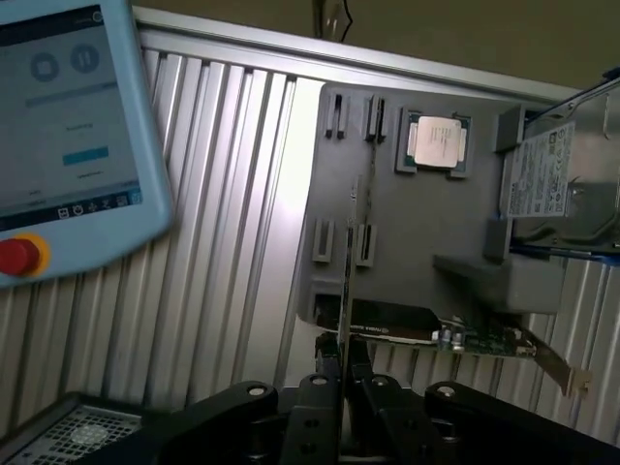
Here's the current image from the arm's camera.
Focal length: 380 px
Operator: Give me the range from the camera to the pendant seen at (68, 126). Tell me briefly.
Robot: Estimated at 311 mm.
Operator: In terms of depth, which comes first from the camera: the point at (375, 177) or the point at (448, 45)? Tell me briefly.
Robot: The nearer one is the point at (375, 177).
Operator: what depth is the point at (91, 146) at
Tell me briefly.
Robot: I'd say 310 mm.
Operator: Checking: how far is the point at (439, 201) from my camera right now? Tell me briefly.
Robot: Around 337 mm.
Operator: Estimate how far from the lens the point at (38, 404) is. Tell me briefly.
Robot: Roughly 351 mm from the viewpoint.
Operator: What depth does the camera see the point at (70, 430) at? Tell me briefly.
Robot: Maybe 311 mm.
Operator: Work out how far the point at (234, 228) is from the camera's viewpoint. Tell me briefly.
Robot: I'd say 350 mm.
